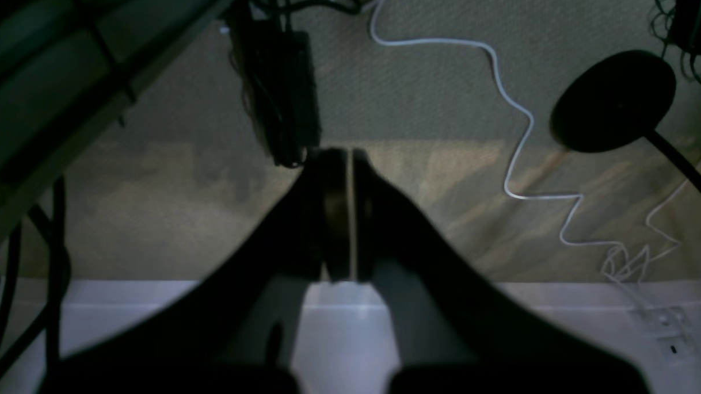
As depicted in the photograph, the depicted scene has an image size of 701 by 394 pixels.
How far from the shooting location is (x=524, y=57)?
1.933 ft

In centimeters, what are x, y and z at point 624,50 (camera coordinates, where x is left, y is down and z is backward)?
(-51.0, -27.2, -58.3)

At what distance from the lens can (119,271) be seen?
106.5cm

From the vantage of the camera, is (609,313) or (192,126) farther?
(609,313)

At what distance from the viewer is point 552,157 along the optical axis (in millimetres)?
750

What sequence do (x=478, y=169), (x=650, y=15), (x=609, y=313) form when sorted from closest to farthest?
(x=650, y=15) → (x=478, y=169) → (x=609, y=313)

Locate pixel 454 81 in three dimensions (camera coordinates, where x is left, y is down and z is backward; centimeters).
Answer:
(-20.3, -22.6, -61.9)

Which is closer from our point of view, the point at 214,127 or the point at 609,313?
the point at 214,127

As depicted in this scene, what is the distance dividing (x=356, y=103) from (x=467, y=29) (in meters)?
0.238

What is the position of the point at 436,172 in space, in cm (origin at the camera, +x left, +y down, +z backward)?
(-20.9, -5.9, -77.2)

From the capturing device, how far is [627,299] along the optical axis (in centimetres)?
109.1

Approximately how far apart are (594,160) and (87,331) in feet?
5.443

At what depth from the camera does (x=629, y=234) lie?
0.947 metres

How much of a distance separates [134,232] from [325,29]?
81.4cm

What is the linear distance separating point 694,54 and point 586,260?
664mm

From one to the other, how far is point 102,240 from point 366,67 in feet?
3.116

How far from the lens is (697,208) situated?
2.890ft

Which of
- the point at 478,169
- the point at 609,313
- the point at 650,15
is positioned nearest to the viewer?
the point at 650,15

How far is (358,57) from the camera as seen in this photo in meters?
0.585

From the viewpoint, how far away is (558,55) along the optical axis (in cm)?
58.9

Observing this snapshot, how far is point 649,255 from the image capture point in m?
1.022

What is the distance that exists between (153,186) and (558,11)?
37.47 inches

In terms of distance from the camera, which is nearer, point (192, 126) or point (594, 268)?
point (192, 126)
